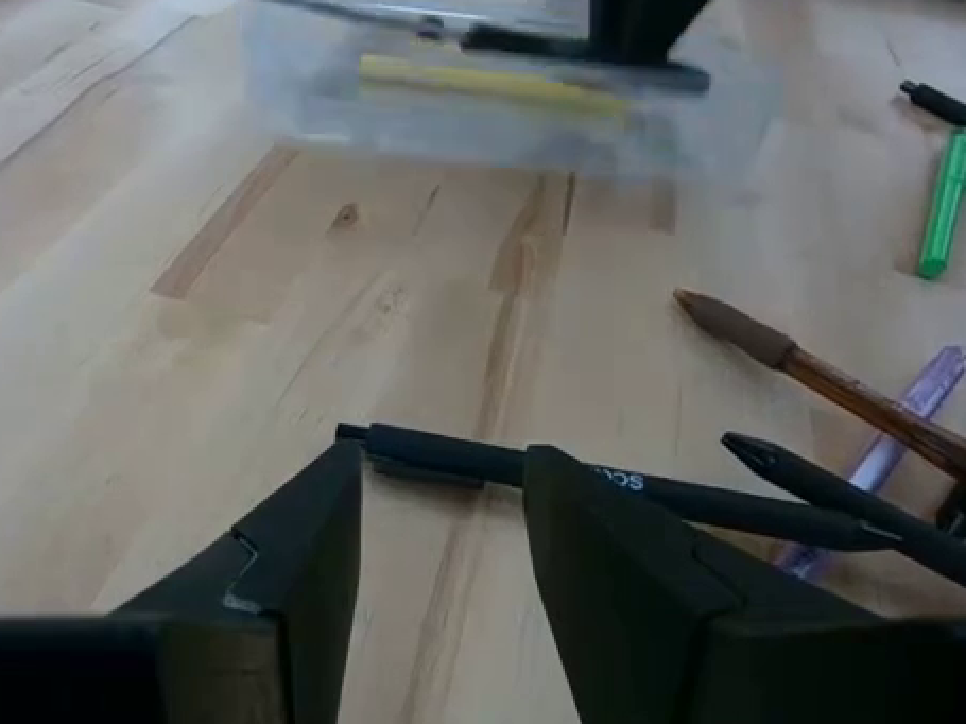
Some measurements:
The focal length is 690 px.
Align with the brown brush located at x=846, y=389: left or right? right
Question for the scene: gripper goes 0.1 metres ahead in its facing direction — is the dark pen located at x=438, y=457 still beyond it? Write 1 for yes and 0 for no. 0
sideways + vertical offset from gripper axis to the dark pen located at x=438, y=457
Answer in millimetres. right 5 / down 37
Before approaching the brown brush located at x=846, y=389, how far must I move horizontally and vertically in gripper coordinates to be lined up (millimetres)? right 133 / down 27
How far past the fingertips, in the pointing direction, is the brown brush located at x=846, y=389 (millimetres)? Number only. 98
